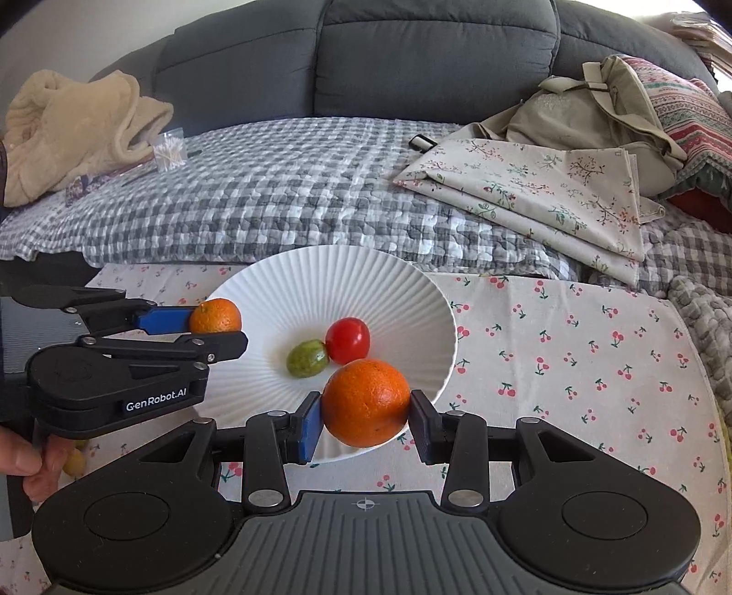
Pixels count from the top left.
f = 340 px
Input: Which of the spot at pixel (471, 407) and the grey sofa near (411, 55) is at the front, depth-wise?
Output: The spot at pixel (471, 407) is closest.
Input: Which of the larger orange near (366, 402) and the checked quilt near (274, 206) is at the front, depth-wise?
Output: The larger orange is closest.
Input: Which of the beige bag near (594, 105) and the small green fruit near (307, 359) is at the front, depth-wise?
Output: The small green fruit is closest.
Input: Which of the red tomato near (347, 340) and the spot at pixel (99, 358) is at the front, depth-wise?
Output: The spot at pixel (99, 358) is closest.
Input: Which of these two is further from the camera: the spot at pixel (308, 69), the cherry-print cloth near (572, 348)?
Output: That would be the spot at pixel (308, 69).
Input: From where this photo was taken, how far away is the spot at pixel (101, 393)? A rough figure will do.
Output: I'd estimate 4 in.
